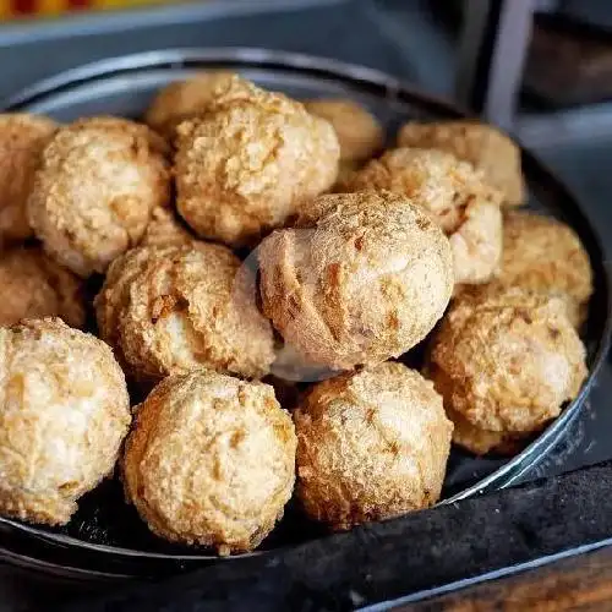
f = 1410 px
(1) Tell me the distance from the viewpoint to the fried food ball located at x=356, y=278.
Solution: ~34.8 cm
(2) I want to know how far the spot at pixel x=451, y=388 is from the camera.
Solution: ~38.1 cm
(3) What's the 3D distance the fried food ball located at x=356, y=278 to the spot at pixel x=146, y=252?
Solution: ~6.4 cm
(4) Judge whether the spot at pixel x=146, y=252 lies more than 89 cm away from the camera. True or false?
Solution: false
(5) If I'm looking through this camera, how far away is the spot at pixel x=282, y=322?
Solution: ~36.1 cm
(6) How far apart, point to point, are the spot at pixel x=282, y=322 and the spot at pixel x=463, y=426?
Solution: ~6.2 cm
